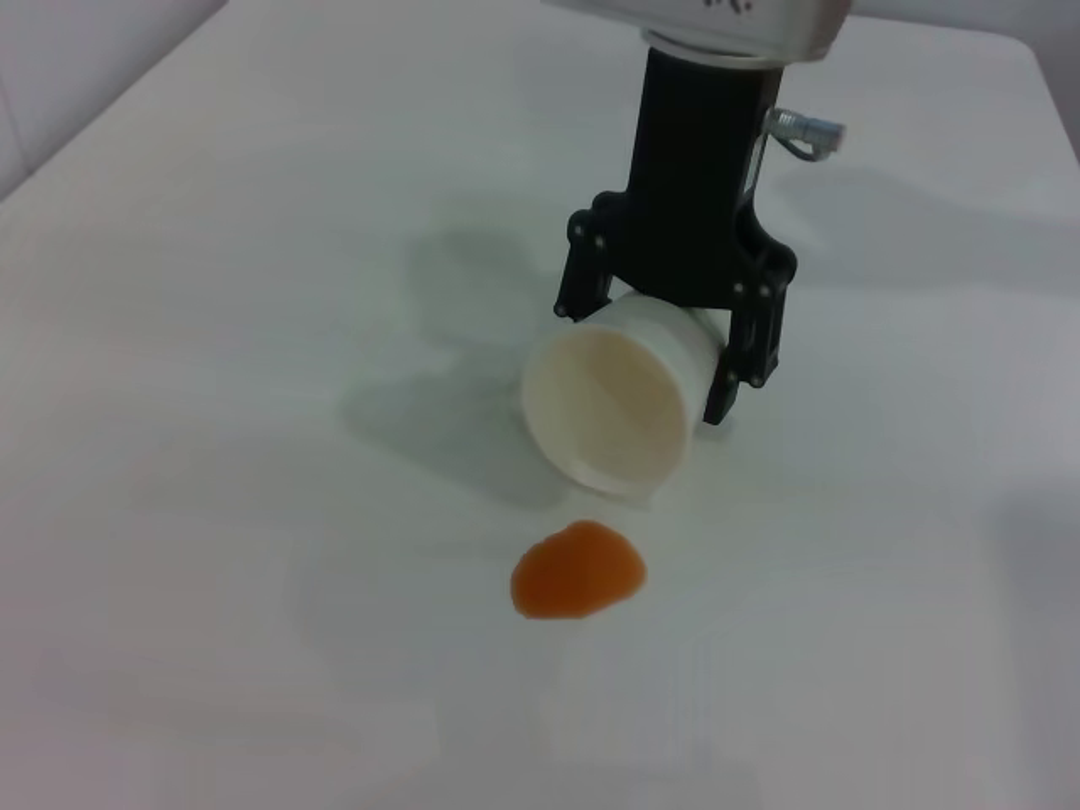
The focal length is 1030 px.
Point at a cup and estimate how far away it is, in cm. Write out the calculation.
Position in the image: (608, 407)
Endpoints: (586, 488), (639, 296)
Size in the image = √((639 - 586)² + (488 - 296)²) = 199 px
True size ≈ 8.1 cm
Distance = focal length · true size / size in the image = 1030 · 8.1 / 199 = 41.9 cm
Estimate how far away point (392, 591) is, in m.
0.376
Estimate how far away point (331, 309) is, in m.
0.500
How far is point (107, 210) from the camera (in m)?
0.552
